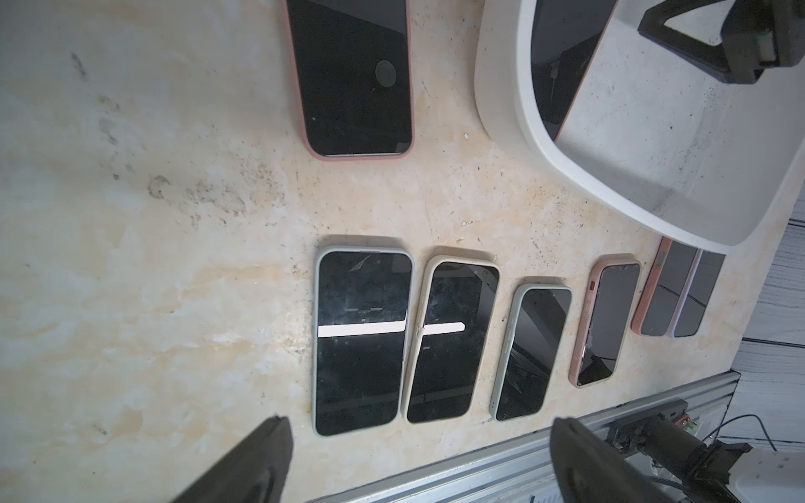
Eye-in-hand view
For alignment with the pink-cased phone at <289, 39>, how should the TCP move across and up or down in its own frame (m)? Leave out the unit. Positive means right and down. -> (-0.070, -0.123)
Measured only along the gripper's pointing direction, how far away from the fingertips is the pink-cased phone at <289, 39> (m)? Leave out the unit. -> 0.137
